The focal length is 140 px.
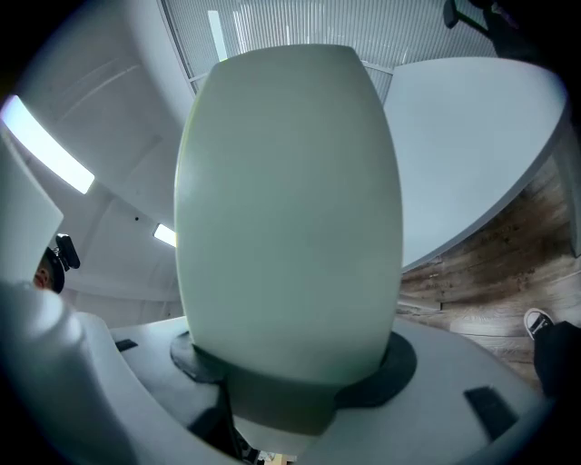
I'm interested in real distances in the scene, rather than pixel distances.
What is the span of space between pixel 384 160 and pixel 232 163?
6.3 centimetres

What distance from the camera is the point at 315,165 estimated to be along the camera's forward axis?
0.156ft

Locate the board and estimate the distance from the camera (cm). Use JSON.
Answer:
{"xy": [291, 200], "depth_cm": 4.8}

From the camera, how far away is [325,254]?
0.049m

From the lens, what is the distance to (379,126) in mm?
47

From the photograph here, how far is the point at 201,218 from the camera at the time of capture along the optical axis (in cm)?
5.0

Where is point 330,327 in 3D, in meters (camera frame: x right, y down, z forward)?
(0.017, 0.039, 0.051)

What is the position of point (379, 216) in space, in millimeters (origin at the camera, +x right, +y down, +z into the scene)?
(35, -8, 49)

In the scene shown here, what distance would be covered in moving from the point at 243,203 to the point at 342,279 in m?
0.047

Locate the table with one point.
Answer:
[481, 137]

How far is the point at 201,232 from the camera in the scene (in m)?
0.050

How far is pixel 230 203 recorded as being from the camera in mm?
49

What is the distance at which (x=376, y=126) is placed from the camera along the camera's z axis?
47 mm

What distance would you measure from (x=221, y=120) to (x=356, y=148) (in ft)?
0.195

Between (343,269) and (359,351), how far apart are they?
0.157ft

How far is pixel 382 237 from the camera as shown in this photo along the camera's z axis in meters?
0.049
